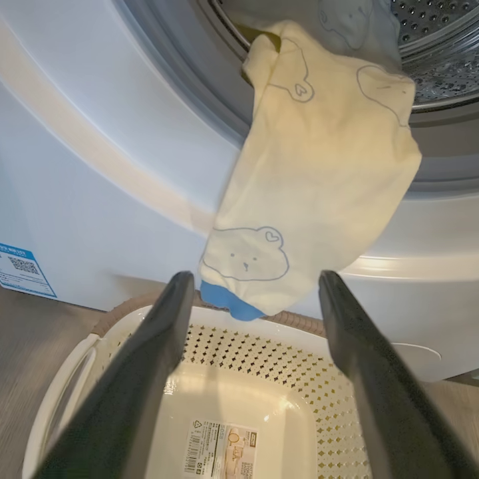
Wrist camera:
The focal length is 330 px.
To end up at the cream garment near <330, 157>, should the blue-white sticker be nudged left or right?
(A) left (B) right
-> B
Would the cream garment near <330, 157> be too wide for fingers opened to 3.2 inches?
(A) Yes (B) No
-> A
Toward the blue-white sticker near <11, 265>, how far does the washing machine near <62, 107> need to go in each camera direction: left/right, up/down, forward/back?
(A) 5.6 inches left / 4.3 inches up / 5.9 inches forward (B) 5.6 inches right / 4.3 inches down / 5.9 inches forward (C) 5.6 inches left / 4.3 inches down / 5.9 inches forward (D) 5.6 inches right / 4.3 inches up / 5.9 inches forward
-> C
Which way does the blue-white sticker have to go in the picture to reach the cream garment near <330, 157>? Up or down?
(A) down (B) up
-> B
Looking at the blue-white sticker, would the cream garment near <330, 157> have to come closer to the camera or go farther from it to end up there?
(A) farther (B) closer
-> A
